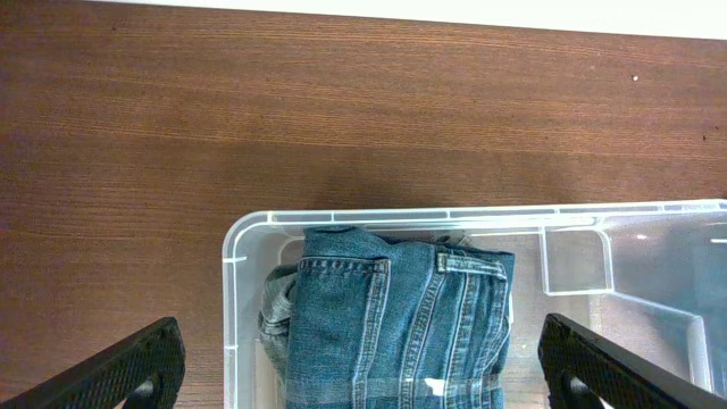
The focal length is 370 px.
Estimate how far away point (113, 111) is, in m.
0.39
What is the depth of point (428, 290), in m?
0.28
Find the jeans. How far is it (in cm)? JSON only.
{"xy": [394, 333], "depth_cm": 27.4}
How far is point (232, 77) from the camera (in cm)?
39.7
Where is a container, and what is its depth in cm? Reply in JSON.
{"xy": [621, 263], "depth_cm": 40.8}
